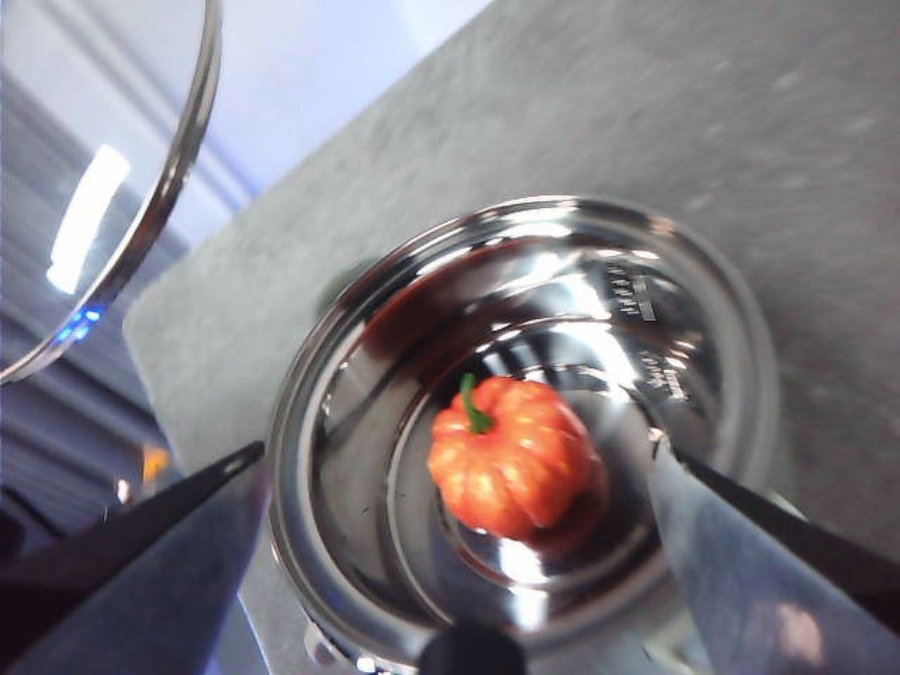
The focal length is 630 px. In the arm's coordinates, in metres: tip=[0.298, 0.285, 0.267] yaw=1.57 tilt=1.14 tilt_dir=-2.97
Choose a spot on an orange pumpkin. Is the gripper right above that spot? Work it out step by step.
Orange pumpkin: pixel (509, 456)
Where the gripper would land: (578, 635)
Gap right in the image ~ -0.027 m
Gap up in the image ~ 0.089 m
Image right, in the arm's axes = (cos(yaw), sin(yaw)) = (cos(1.57), sin(1.57)) = (0.001, 1.000)
Image up, in the arm's axes = (-sin(yaw), cos(yaw)) = (-1.000, 0.001)
Move = gap right * image right + gap up * image up = -0.027 * (0.001, 1.000) + 0.089 * (-1.000, 0.001) = (-0.089, -0.027) m
New position = tip + move = (0.298, 0.285) + (-0.089, -0.027) = (0.209, 0.258) m
Length of the move = sqrt((-0.089)**2 + (-0.027)**2) = 0.093 m
Lined up (within 0.02 m)? 0.093 >= 0.02, so no
